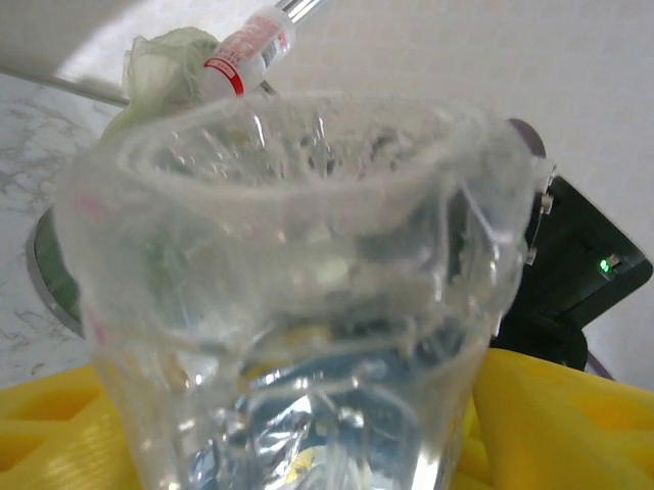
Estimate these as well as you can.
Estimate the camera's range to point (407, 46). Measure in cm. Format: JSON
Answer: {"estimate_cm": 70.2}
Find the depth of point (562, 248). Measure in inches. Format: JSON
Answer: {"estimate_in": 7.5}
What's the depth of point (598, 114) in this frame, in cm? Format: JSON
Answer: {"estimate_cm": 61.5}
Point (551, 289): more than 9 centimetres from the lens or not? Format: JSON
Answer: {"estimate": true}
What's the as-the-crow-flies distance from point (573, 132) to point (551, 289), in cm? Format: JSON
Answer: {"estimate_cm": 55.3}
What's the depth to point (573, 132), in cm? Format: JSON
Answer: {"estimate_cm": 62.8}
